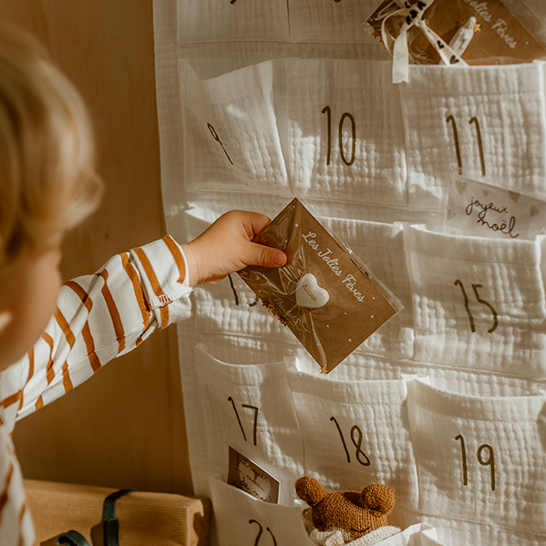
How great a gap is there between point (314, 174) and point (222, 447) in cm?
35

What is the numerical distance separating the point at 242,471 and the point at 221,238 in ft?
0.96

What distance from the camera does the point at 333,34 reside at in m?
0.89

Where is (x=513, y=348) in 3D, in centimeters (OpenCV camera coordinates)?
(23, 7, 86)

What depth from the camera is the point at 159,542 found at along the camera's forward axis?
108 centimetres

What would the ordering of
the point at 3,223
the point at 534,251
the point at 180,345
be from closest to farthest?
the point at 3,223
the point at 534,251
the point at 180,345

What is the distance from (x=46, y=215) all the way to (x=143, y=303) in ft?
1.13

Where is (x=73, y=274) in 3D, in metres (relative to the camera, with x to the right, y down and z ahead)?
(-0.25, 0.00, 1.13)

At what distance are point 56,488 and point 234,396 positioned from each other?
0.97 feet

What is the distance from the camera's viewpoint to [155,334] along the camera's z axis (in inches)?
42.8

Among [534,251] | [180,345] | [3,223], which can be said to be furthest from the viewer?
[180,345]

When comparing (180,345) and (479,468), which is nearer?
(479,468)

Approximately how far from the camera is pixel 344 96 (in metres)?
0.89

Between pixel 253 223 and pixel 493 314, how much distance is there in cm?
26

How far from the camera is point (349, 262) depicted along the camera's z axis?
0.91 metres

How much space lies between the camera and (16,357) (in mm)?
635

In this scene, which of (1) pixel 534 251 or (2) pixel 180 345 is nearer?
(1) pixel 534 251

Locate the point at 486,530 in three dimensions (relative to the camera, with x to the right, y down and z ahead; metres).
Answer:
(0.22, 0.26, 0.91)

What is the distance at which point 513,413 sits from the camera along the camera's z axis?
860mm

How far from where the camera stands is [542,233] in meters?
0.82

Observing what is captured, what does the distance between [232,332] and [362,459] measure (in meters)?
0.20

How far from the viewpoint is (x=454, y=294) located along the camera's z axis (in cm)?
87

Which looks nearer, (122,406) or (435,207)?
(435,207)
